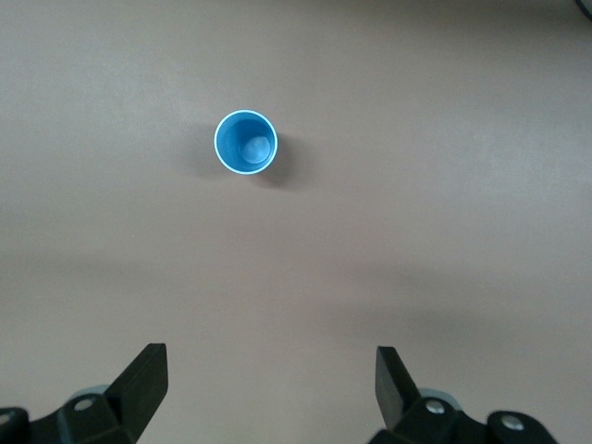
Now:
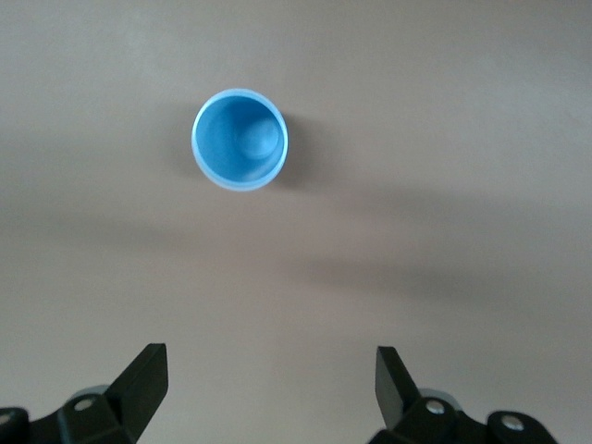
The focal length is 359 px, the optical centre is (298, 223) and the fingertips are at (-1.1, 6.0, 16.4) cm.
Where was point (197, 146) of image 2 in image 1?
[217, 147]
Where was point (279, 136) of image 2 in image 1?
[271, 146]
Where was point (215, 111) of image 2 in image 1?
[229, 125]
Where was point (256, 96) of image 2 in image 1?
[259, 116]
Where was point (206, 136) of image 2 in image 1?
[222, 141]
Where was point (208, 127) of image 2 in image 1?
[224, 135]
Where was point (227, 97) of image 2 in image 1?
[238, 114]
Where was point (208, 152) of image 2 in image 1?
[223, 151]
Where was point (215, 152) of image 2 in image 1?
[227, 153]
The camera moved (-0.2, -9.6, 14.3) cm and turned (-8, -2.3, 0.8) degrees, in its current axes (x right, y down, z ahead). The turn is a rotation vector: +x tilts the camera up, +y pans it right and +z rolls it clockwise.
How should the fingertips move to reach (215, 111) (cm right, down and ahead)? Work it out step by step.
Match in image 1: (229, 125)
Lens distortion: small
With the camera's turn undone = (229, 125) rotated by (8, 2.3, -0.8) degrees = (239, 70)
Shift in y = 70 - 111 = -41 px
Pixels from centre = 70 - 223 = -153 px
Depth = (focal length × move down - pixels from centre × move ahead) / shift = (359 × (-9.6) - (-153) × 14.3) / (-41) = (-3446.4 - (-2187.9)) / (-41) = -1258.5 / (-41) = 30.7 cm
Right of the camera = (x - centre x) × depth / focal length = (215 - 298) × 30.7 / 359 = -7.1 cm
Down from the camera = (y - centre y) × depth / focal length = (111 - 223) × 30.7 / 359 = -9.6 cm
Offset = (right, down, depth) - fingertips = (-7.1, -9.6, 30.7) - (-1.1, 6.0, 16.4) = (-6.0, -15.6, 14.3) cm
Between the fingers? no
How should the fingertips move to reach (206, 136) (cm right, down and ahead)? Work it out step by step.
Match in image 1: (222, 141)
Lens distortion: small
With the camera's turn undone = (222, 141) rotated by (8, 2.3, -0.8) degrees = (233, 88)
Shift in y = 88 - 136 = -48 px
Pixels from centre = 88 - 223 = -135 px
Depth = (focal length × move down - pixels from centre × move ahead) / shift = (359 × (-9.6) - (-135) × 14.3) / (-48) = (-3446.4 - (-1930.5)) / (-48) = -1515.9 / (-48) = 31.6 cm
Right of the camera = (x - centre x) × depth / focal length = (206 - 298) × 31.6 / 359 = -8.1 cm
Down from the camera = (y - centre y) × depth / focal length = (136 - 223) × 31.6 / 359 = -7.7 cm
Offset = (right, down, depth) - fingertips = (-8.1, -7.7, 31.6) - (-1.1, 6.0, 16.4) = (-7.0, -13.7, 15.2) cm
Between the fingers? no
